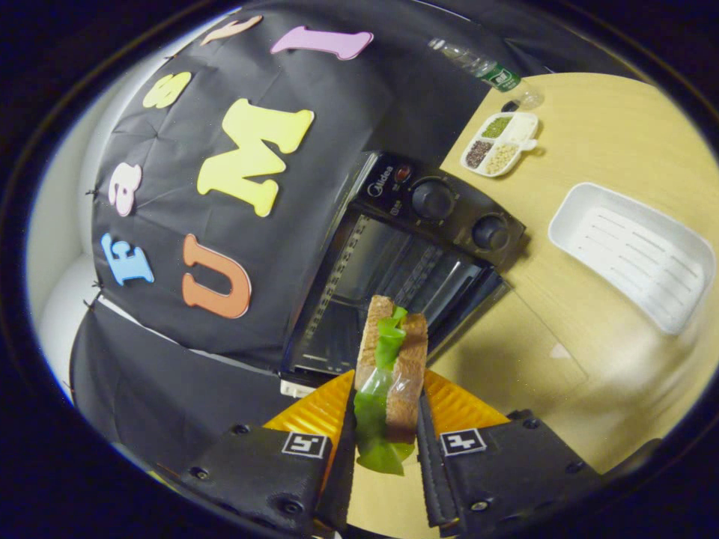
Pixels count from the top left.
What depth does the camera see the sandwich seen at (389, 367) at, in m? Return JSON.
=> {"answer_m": 0.111}
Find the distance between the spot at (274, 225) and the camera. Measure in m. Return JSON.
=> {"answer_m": 0.667}
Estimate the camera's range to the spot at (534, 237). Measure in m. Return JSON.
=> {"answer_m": 0.232}
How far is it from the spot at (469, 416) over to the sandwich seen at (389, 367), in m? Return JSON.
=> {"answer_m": 0.049}
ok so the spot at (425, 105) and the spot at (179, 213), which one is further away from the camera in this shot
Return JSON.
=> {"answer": "spot at (179, 213)"}
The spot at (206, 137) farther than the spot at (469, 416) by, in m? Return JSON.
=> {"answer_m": 0.442}
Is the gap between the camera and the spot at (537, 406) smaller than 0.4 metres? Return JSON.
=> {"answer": true}
